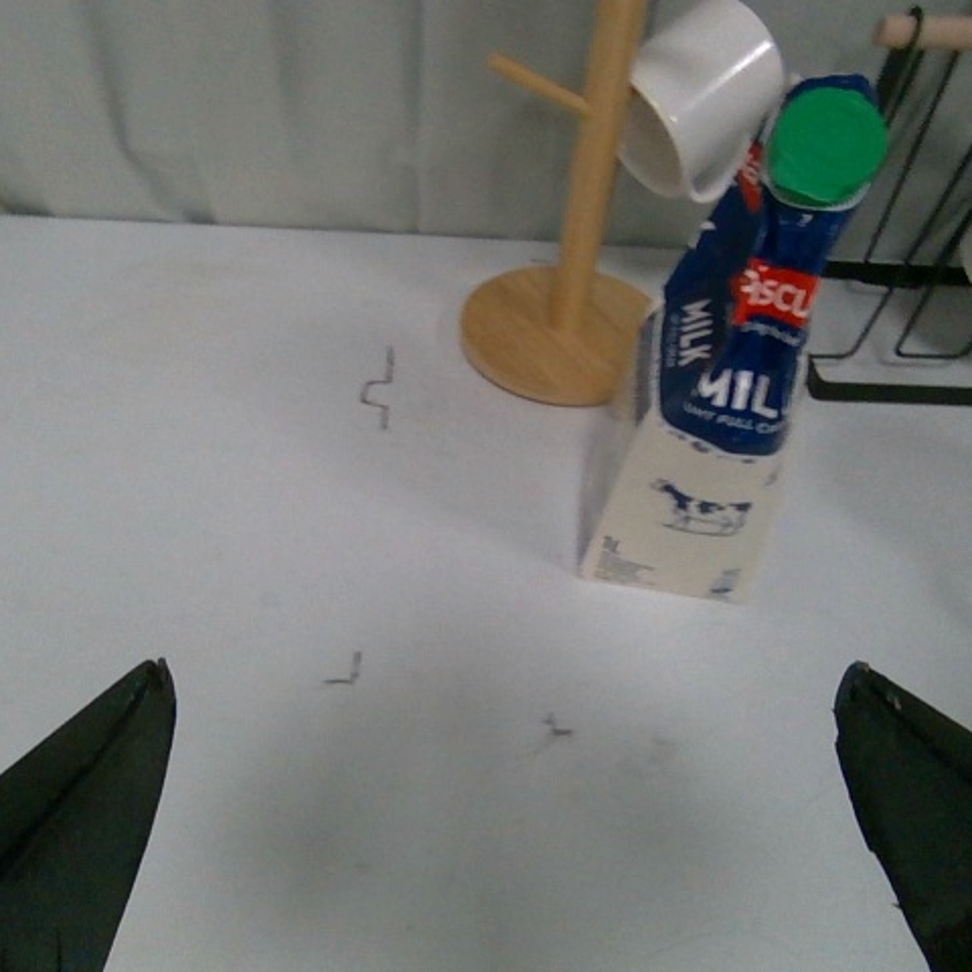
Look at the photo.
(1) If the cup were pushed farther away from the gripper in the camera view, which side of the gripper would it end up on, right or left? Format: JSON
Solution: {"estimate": "right"}
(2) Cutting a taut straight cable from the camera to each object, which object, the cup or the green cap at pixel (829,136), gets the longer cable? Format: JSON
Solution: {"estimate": "the cup"}
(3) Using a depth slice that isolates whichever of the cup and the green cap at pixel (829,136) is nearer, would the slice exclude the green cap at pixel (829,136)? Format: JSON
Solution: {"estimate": "no"}
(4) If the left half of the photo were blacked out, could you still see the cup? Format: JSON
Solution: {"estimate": "yes"}
